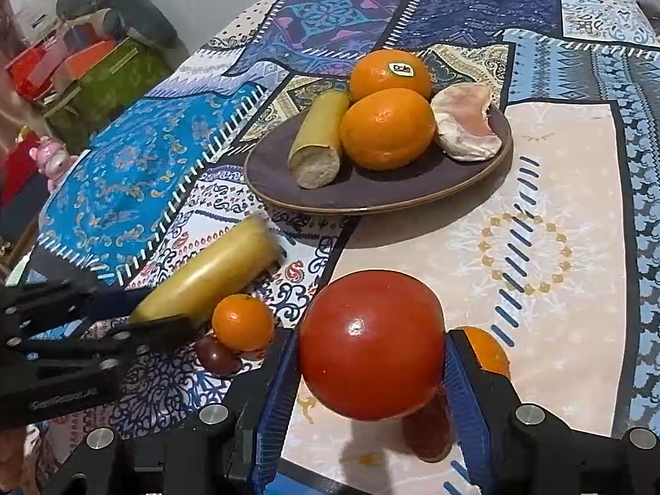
- width across the red tomato: 42 millimeters
- camera proximity the red tomato vs the pale peeled fruit located at (468, 136): The red tomato
- distance from camera to the dark round plate: 254 millimeters
